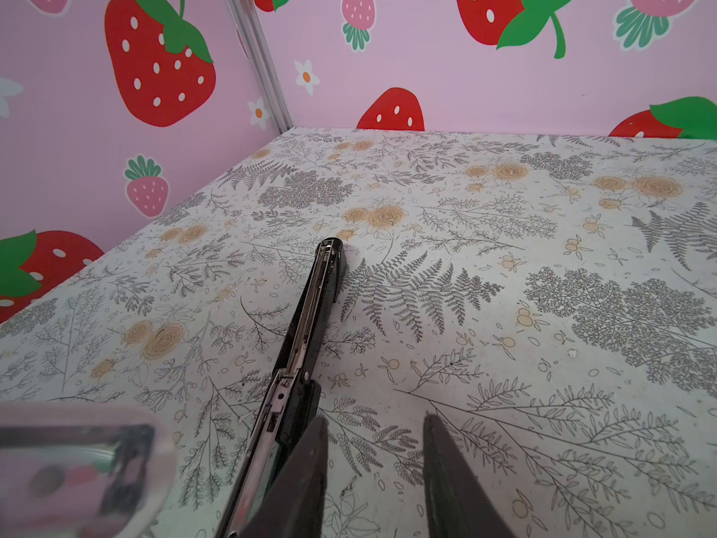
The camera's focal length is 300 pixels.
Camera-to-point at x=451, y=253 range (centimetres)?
roughly 30.1 cm
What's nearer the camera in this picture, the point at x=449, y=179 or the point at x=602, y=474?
the point at x=602, y=474
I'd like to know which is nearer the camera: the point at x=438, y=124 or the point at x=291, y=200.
the point at x=291, y=200
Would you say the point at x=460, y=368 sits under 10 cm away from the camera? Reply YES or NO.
NO
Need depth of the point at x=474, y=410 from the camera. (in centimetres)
roughly 19.7 cm
